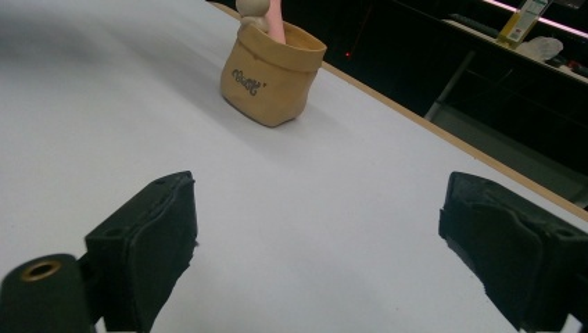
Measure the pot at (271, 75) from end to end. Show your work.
True span ~ 10.0 cm
Edge pixels: (251, 118), (289, 23)
Span in pixels = sqrt((289 - 251)**2 + (118 - 23)**2) = 102 px
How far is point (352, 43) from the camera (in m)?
1.86
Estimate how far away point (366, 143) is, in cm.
31.9
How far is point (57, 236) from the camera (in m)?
0.14
